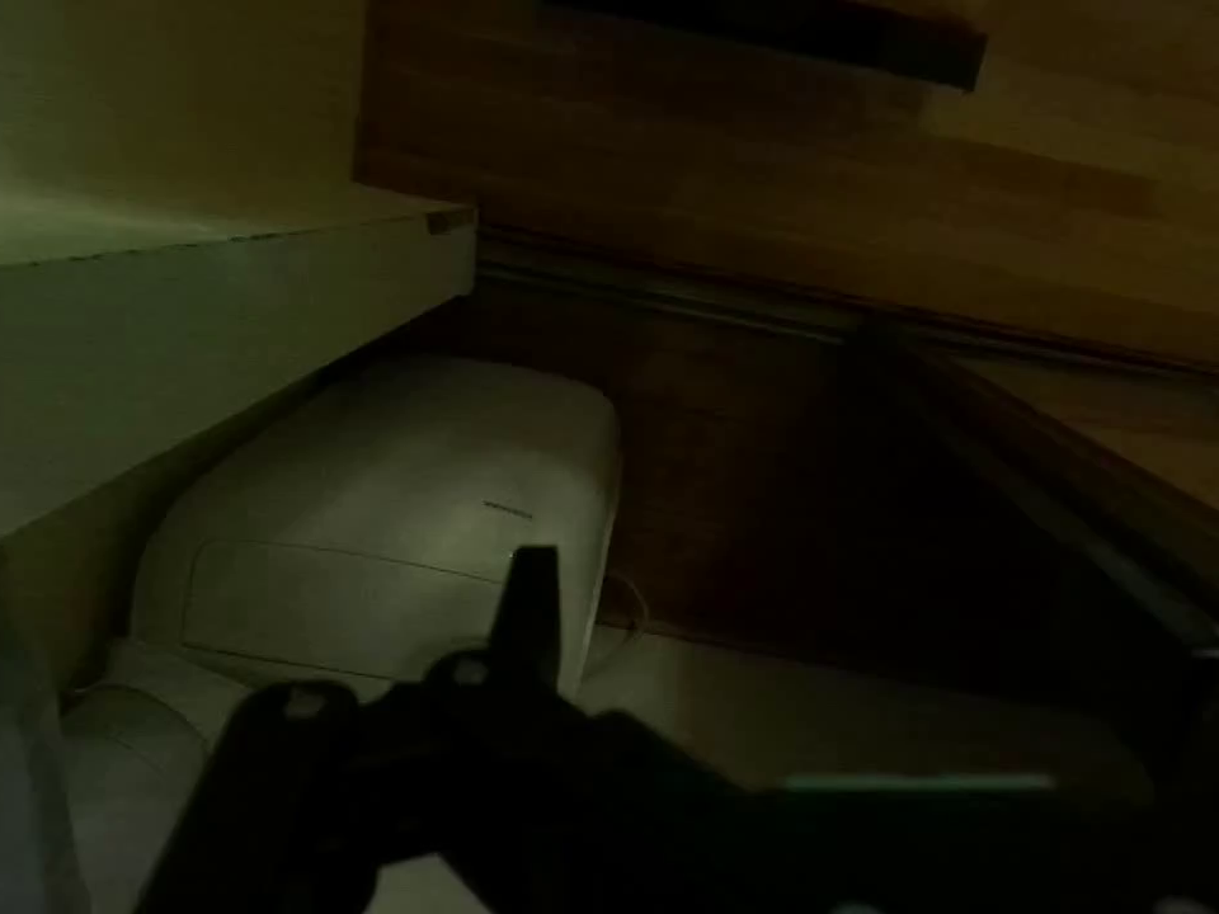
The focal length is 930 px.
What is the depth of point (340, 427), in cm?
106.3
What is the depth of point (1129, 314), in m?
1.544
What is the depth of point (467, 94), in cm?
143.2
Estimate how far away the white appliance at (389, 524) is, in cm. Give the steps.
True span ≈ 41.8 cm
Opposite edges: (182, 497), (605, 554)
Apparent span = √((605 - 182)² + (554 - 497)²) = 427 px
Depth = focal length × true span / apparent span = 930 × 41.8 / 427 = 91.0 cm
